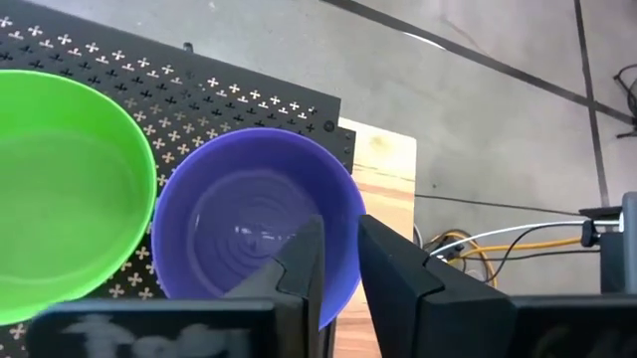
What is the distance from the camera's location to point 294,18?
1498mm

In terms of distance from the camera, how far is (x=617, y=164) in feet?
7.042

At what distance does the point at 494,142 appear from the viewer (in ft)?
5.806

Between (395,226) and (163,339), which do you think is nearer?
(163,339)

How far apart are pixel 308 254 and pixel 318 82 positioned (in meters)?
1.453

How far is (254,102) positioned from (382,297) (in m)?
0.201

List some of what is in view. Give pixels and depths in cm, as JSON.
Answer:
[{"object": "green bowl", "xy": [65, 189], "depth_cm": 19.4}, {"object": "purple bowl", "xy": [249, 215], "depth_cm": 22.2}]

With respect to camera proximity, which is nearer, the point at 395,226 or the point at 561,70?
the point at 395,226

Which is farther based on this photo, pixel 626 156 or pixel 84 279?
pixel 626 156

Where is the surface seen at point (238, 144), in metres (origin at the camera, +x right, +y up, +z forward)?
(-0.046, 0.019, 0.192)

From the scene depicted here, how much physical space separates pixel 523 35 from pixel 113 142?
2571 millimetres

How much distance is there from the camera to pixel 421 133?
1.601m

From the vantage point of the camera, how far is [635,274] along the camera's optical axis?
0.448 metres

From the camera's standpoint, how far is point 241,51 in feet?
4.481

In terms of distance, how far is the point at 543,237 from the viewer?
1667 mm

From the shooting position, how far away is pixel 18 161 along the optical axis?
0.608 feet

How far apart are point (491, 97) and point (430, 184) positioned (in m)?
0.732

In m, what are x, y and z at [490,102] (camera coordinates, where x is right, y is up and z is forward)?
(0.994, 0.425, 1.834)
